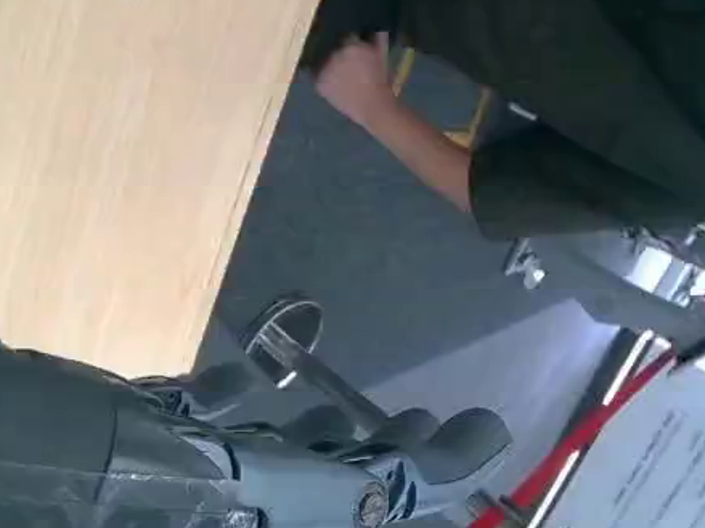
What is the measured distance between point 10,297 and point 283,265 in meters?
1.601

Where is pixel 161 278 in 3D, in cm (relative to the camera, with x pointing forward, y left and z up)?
(57.0, 15.8, -1.2)

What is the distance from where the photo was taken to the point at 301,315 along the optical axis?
89.77 inches

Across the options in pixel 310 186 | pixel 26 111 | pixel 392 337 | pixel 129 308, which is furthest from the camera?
pixel 392 337

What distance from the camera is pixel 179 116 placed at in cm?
49.8

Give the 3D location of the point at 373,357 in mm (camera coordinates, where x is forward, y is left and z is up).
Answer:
(2905, -84, -385)

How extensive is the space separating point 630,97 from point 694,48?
65mm

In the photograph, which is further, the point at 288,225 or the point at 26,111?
the point at 288,225

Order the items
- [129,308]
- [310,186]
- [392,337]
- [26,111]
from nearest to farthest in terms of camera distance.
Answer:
[26,111] < [129,308] < [310,186] < [392,337]

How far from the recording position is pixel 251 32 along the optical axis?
512mm

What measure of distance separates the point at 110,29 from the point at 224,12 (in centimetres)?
9.3

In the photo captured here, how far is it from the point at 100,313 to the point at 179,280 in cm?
7.8

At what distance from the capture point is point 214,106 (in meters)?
0.520

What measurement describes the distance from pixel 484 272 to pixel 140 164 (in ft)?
10.036

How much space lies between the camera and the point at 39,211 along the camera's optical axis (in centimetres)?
44.3

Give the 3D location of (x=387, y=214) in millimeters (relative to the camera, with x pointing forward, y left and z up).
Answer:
(2404, -120, 173)

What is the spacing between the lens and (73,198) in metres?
0.459

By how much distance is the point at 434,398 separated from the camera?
12.363ft

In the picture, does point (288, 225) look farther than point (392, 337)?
No

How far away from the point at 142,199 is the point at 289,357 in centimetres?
178.7

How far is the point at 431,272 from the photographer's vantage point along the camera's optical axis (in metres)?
2.937

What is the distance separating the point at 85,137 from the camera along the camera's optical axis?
44.2cm
